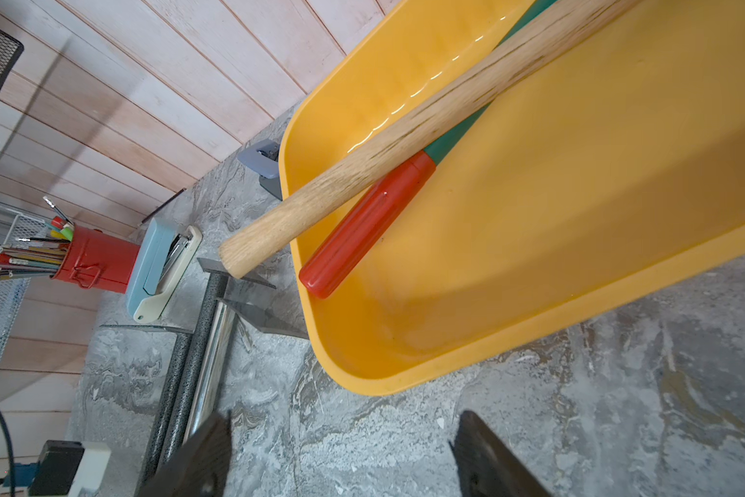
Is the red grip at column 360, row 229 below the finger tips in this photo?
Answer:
no
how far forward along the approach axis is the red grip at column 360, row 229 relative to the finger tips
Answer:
13.0 centimeters
